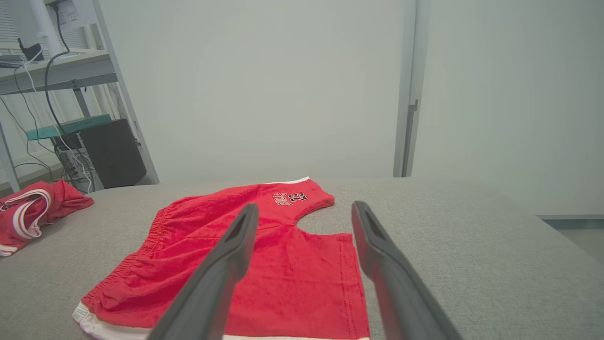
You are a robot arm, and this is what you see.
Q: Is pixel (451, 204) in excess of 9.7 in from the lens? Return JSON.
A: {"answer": true}
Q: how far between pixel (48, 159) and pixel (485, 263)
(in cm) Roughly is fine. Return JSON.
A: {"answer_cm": 298}
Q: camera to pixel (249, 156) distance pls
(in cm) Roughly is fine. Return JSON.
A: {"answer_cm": 86}
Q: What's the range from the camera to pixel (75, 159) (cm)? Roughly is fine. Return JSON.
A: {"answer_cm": 130}
